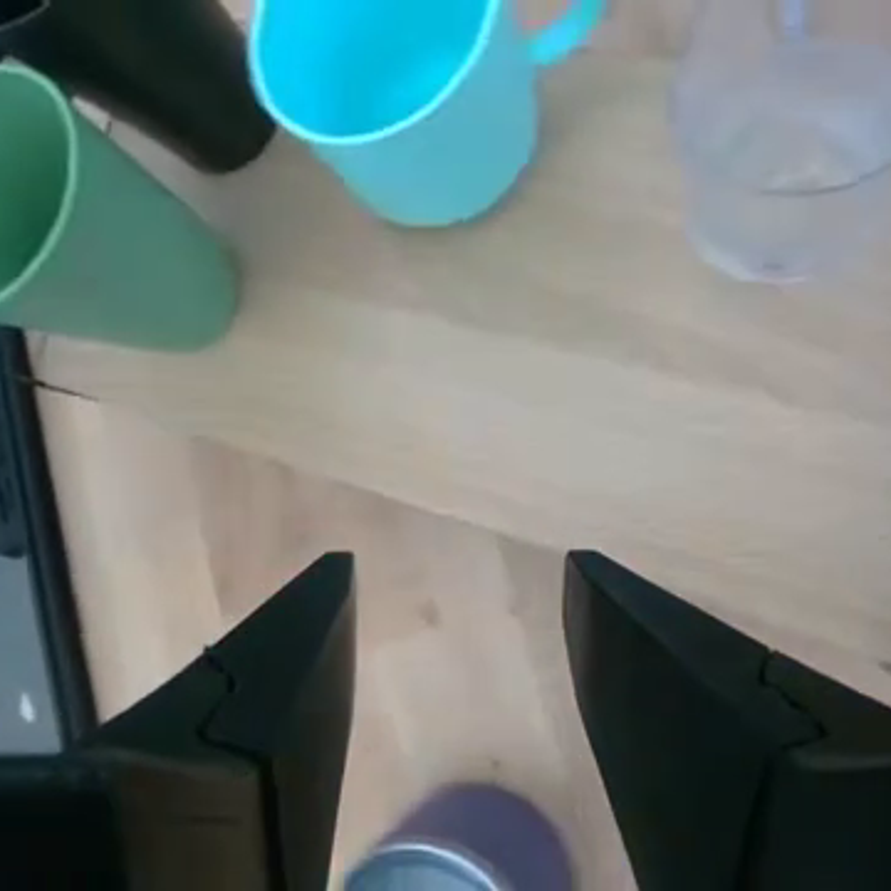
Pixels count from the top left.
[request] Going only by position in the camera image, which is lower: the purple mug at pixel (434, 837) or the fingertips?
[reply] the purple mug at pixel (434, 837)
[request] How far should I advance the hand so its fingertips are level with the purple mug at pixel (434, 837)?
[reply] 7.6 inches
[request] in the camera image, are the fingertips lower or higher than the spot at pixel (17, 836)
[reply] higher
